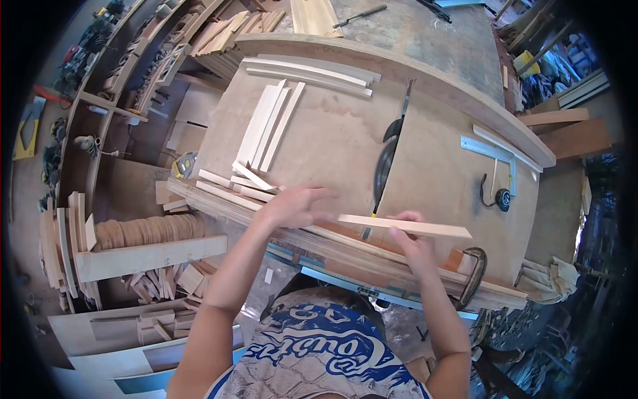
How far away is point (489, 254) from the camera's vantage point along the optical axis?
475mm

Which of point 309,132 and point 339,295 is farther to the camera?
point 339,295

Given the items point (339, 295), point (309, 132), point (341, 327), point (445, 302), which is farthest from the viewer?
point (339, 295)

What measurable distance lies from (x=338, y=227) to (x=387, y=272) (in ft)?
0.543

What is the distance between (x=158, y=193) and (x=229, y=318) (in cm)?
152.7

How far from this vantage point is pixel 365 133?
518 mm

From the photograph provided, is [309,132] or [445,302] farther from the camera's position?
[309,132]

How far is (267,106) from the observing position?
0.528 meters

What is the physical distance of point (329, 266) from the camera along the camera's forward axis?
462 mm

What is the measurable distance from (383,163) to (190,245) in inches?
49.62

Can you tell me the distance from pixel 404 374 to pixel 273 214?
13.87 inches

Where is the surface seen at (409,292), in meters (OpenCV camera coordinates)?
(0.257, 0.244, 0.523)

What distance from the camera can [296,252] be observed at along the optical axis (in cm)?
55.0

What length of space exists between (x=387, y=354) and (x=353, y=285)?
0.918 feet

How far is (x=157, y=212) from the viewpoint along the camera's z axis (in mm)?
1293

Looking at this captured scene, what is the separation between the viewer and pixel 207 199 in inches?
18.11

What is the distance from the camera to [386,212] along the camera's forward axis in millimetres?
520

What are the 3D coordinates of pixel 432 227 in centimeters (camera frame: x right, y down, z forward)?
(20.1, 3.3, 33.0)

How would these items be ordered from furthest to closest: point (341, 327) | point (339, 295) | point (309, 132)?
point (339, 295) → point (309, 132) → point (341, 327)

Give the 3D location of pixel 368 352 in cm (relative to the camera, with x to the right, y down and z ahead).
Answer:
(8.6, 25.9, 29.7)

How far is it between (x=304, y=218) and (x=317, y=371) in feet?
0.840

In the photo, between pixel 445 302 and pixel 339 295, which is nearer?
pixel 445 302

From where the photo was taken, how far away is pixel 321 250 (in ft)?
1.400
